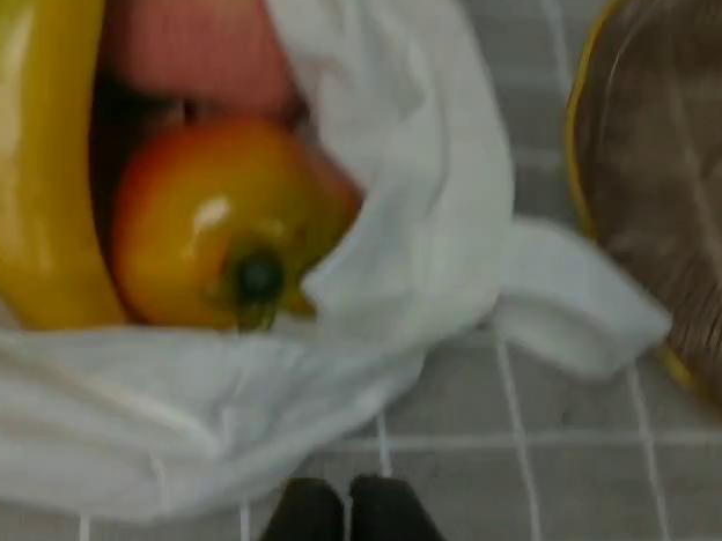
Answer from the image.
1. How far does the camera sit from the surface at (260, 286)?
The camera is 26.4 centimetres from the surface at (260, 286).
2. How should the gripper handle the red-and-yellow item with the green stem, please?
Please grip it gently around its sides, so that it isn't squashed or bruised.
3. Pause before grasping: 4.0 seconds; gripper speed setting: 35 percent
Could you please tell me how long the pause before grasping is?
The pause before grasping is 4.0 seconds.
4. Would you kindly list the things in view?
There is a white bag holding a long yellow item, a red-and-yellow item with a green stem and a pinkish-red item, next to a brown round object with a yellow rim, on a grey surface with white grid lines, with dark gripper tips at the bottom.
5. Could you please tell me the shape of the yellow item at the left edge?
Long and slightly curved
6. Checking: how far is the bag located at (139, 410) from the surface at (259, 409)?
Approximately 2.9 centimetres.
